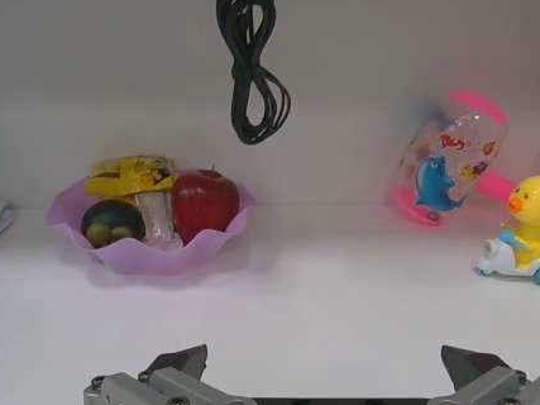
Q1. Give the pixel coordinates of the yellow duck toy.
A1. column 525, row 229

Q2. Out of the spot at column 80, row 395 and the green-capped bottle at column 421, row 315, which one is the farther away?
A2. No green-capped bottle in this image.

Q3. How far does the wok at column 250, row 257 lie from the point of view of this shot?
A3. Not visible.

